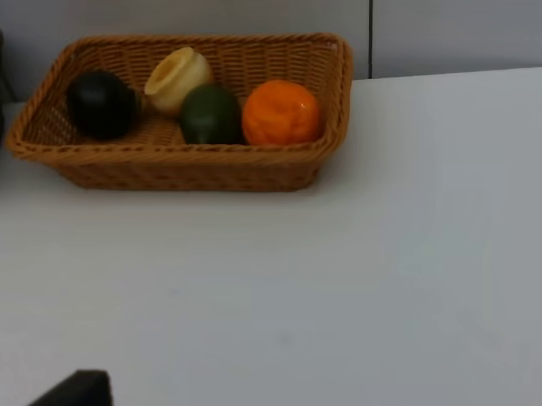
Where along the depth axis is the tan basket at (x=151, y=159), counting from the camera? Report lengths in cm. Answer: Approx. 49.9 centimetres.
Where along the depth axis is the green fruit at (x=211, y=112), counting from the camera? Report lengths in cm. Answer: Approx. 54.3 centimetres.
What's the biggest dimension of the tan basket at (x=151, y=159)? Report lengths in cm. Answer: Approx. 29.5 centimetres.
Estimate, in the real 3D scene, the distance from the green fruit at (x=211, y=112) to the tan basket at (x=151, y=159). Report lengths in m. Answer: Approx. 0.077 metres.
